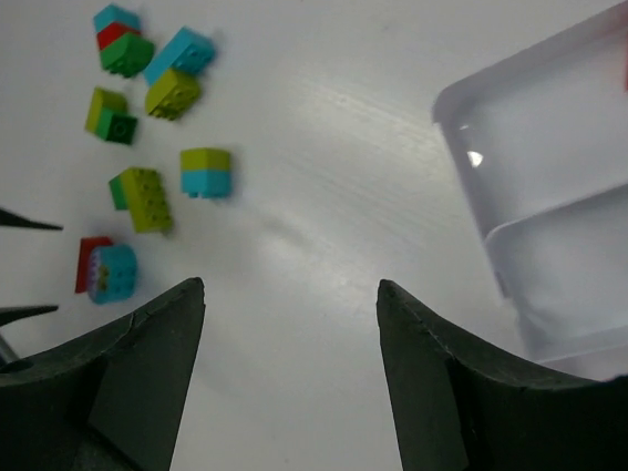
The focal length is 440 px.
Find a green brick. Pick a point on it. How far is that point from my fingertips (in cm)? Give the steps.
Where the fingertips would meet: at (288, 288), depth ≈ 14.9 cm
Green brick: at (126, 55), depth ≈ 42.4 cm
Ahead = object depth − fingertip depth = 42.4 − 14.9 = 27.5 cm
Right of the fingertips ≈ -16.9 cm
Down from the fingertips ≈ -19.3 cm
Total distance = √(ahead² + right² + down²) = √(27.5² + (-16.9)² + (-19.3)²) = 37.6 cm
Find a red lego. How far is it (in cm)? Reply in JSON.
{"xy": [88, 244], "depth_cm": 46.6}
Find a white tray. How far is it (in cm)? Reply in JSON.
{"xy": [545, 130], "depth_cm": 26.8}
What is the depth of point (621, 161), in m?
0.25
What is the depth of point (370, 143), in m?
0.33
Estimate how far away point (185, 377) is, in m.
0.13
